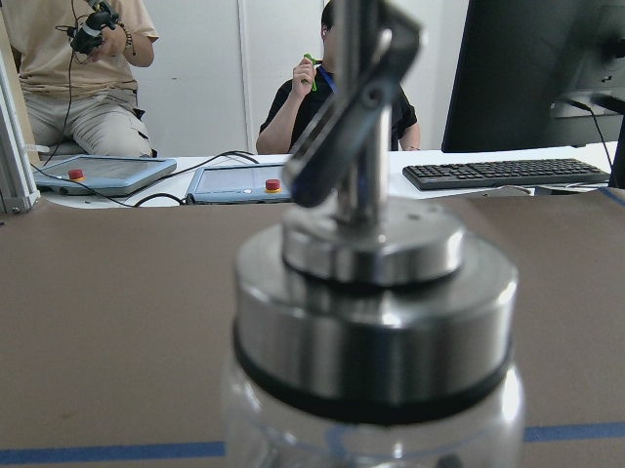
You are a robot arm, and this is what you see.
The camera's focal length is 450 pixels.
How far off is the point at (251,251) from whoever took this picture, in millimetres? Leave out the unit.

204

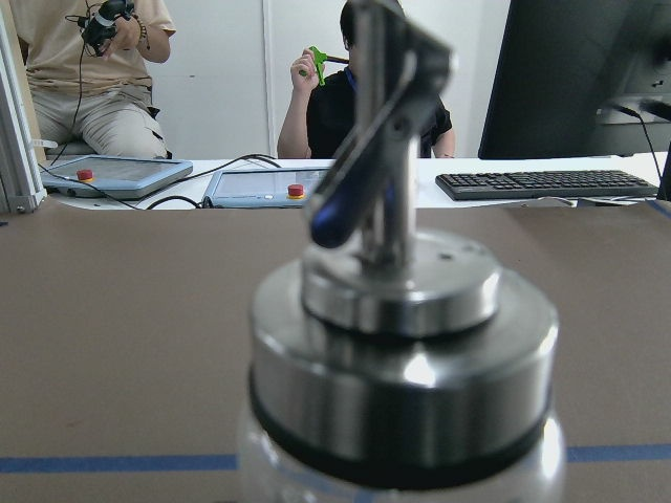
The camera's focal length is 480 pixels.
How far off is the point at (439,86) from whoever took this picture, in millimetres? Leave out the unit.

167

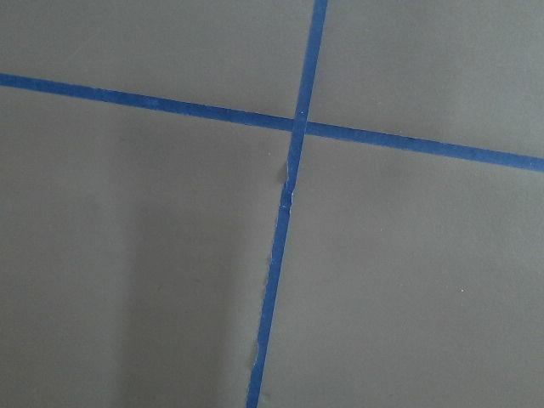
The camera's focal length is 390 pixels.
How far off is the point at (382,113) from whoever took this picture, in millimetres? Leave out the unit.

311

